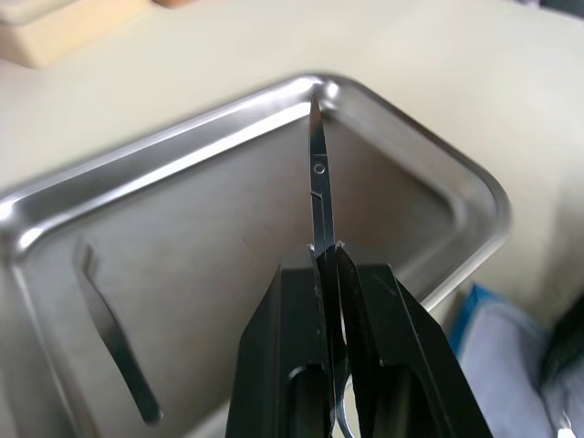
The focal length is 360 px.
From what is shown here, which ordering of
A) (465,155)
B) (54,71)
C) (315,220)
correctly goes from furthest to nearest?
1. (54,71)
2. (465,155)
3. (315,220)

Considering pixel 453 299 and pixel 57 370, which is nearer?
pixel 57 370

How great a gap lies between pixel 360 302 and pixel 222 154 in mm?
236

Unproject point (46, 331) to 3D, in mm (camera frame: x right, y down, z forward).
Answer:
(-131, 61, 186)

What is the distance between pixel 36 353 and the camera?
0.18m

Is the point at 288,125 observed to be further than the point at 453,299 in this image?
Yes

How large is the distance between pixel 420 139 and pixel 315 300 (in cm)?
25.0

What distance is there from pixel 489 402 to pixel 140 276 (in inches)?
8.08

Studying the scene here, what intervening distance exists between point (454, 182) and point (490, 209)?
1.30 inches

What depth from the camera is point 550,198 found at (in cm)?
26.1

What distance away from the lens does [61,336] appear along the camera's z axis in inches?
7.39

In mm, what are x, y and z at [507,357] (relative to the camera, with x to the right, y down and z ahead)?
(116, 76, 191)

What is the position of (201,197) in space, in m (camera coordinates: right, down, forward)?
(-0.067, -0.014, 0.259)

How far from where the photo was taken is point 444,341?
0.06 m

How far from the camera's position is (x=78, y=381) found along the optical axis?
0.17 meters

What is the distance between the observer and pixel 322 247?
0.10 m

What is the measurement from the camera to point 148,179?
10.24 inches

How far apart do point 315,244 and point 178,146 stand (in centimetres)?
20.2

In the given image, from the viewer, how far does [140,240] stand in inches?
9.27

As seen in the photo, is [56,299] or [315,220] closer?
[315,220]

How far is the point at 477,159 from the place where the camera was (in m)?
0.29

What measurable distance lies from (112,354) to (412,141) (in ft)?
0.84

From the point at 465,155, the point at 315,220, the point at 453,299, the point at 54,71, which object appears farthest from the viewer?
the point at 54,71
